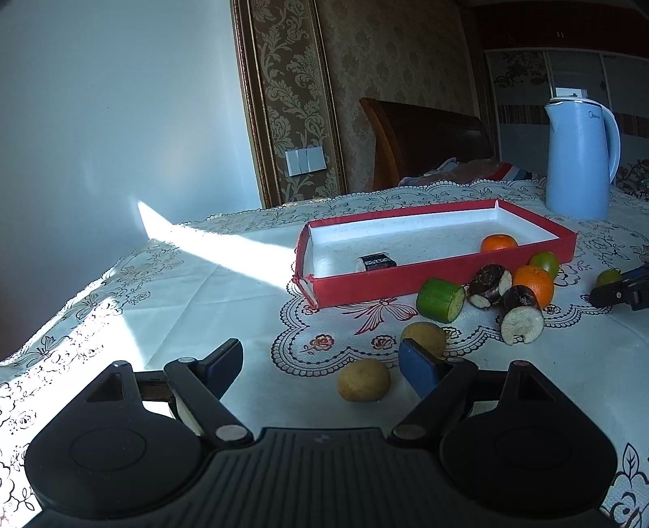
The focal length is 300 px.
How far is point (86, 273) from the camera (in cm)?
67.9
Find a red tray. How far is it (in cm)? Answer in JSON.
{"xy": [406, 280], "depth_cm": 25.9}
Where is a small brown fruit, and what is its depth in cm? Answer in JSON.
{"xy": [364, 380], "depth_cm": 15.9}
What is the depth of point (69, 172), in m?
0.59
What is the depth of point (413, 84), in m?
1.52
